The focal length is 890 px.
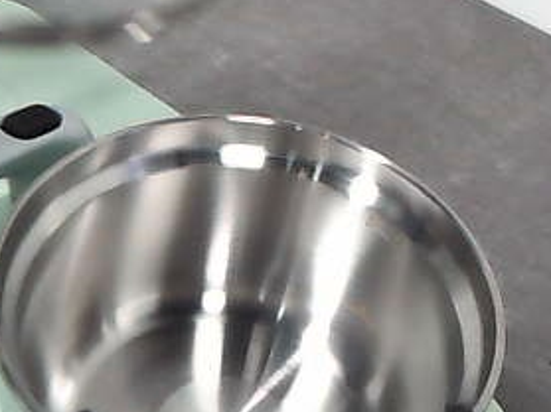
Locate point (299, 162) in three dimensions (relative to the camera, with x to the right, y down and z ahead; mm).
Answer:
(9, -16, 323)

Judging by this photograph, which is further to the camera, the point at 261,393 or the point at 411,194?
the point at 261,393

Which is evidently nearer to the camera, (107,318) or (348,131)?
(107,318)

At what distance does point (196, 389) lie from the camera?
33.7 cm

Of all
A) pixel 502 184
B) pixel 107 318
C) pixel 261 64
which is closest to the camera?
pixel 107 318

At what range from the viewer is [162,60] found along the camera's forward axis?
600 millimetres

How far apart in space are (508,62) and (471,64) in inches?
1.18

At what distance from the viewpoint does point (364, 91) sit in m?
0.607

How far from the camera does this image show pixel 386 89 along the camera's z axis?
0.613 meters

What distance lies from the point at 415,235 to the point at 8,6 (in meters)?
0.255

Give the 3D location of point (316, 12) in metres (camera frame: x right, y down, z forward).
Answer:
(0.031, -0.146, 0.674)

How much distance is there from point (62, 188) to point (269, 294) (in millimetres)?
94

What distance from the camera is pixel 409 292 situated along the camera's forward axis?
0.307m

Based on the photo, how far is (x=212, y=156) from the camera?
32.2 centimetres

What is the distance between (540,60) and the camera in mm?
668

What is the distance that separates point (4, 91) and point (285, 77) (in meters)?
0.242

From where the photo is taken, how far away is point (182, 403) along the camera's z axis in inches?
13.15

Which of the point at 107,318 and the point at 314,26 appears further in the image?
the point at 314,26

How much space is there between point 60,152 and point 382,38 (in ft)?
1.234

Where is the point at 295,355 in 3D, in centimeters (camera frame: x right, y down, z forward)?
(0.7, 5.7, 33.6)

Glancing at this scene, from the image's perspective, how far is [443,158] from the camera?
0.565 meters

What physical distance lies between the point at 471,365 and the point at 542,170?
328 millimetres

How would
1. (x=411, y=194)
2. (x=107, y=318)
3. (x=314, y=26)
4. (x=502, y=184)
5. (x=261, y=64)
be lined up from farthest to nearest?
(x=314, y=26), (x=261, y=64), (x=502, y=184), (x=107, y=318), (x=411, y=194)
